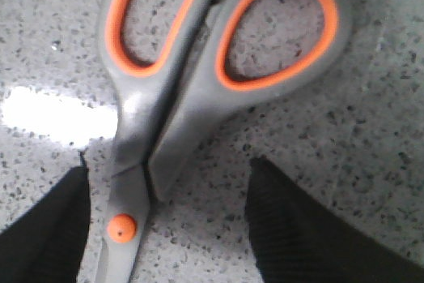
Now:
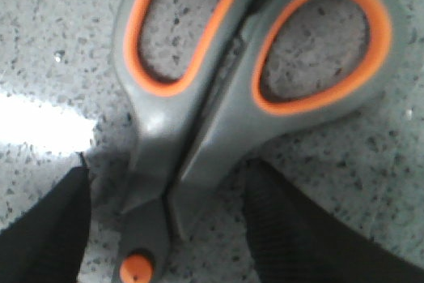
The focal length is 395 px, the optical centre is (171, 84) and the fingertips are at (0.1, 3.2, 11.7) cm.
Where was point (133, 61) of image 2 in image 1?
[113, 47]
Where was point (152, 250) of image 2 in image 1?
[134, 212]
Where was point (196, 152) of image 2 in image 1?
[170, 125]
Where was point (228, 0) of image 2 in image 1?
out of view
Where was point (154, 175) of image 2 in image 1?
[134, 146]
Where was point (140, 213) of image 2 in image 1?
[124, 180]
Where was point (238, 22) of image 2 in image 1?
[203, 11]
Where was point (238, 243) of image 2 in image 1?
[212, 206]
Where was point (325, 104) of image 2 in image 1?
[281, 81]
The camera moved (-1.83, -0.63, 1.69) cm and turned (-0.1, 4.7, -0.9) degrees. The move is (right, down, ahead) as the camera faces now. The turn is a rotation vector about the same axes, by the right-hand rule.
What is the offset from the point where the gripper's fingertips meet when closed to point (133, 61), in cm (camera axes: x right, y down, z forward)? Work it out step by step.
In image 1: (113, 47)
Lens distortion: small
Without the rotation = (113, 47) rotated by (0.1, -4.7, 0.9) degrees = (80, 45)
Shift in x = 80 - 133 = -53 px
Pixels from centre = 80 - 171 = -91 px
Depth = (focal length · move right - pixels from centre · move ahead) / shift = (395 · (-1.83) - (-91) · 1.69) / (-53) = (-722.85 - (-153.79)) / (-53) = -569.06 / (-53) = 10.7 cm
Right of the camera = (x - centre x) · depth / focal length = (133 - 171) · 10.7 / 395 = -1.0 cm
Down from the camera = (y - centre y) · depth / focal length = (61 - 84) · 10.7 / 395 = -0.6 cm
Offset = (right, down, depth) - fingertips = (-1.0, -0.6, 10.7) - (0.1, 3.2, 11.7) = (-1.1, -3.8, -1.0) cm
Would the fingertips close on that exact spot? no
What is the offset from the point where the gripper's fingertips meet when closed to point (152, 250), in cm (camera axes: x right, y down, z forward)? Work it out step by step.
In image 1: (134, 212)
Lens distortion: small
Without the rotation = (134, 212) rotated by (0.1, -4.7, 0.9) degrees = (99, 212)
Shift in x = 99 - 152 = -53 px
Pixels from centre = 99 - 171 = -72 px
Depth = (focal length · move right - pixels from centre · move ahead) / shift = (395 · (-1.83) - (-72) · 1.69) / (-53) = (-722.85 - (-121.68)) / (-53) = -601.17 / (-53) = 11.3 cm
Right of the camera = (x - centre x) · depth / focal length = (152 - 171) · 11.3 / 395 = -0.5 cm
Down from the camera = (y - centre y) · depth / focal length = (250 - 84) · 11.3 / 395 = 4.7 cm
Offset = (right, down, depth) - fingertips = (-0.5, 4.7, 11.3) - (0.1, 3.2, 11.7) = (-0.6, 1.5, -0.4) cm
Would the fingertips close on that exact spot? maybe
